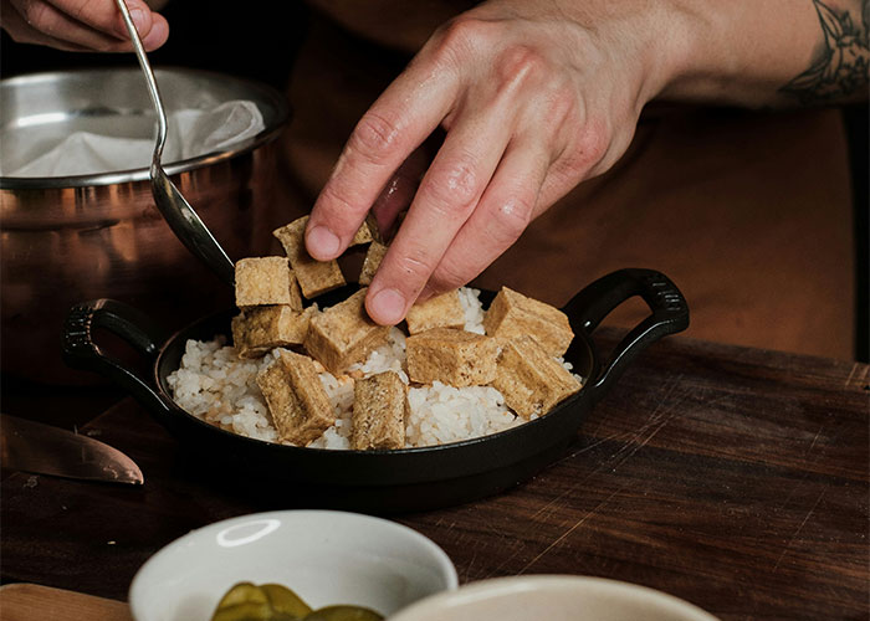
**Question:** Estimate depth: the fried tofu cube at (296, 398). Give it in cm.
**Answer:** 57.1 cm

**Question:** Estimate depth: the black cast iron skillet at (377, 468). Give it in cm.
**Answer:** 54.3 cm

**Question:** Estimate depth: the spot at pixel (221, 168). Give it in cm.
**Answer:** 67.6 cm

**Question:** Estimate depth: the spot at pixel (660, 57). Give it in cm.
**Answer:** 69.4 cm

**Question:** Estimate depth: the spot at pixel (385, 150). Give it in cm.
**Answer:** 58.4 cm

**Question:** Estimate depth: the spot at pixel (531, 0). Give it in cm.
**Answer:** 66.0 cm

